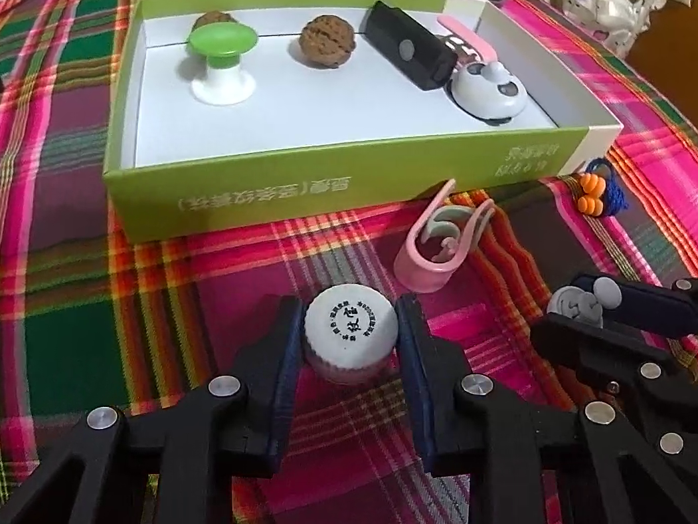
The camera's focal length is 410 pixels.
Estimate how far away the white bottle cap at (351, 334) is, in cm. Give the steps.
Real span ≈ 2.9 cm
Opposite edges: (351, 284), (351, 384)
Span in pixels = 384 − 284 = 100 px
Distance = focal length × real span ÷ span in pixels = 410 × 2.9 ÷ 100 = 11.9 cm
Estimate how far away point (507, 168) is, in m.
0.17
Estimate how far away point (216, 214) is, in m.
0.13
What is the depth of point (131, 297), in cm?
12.0
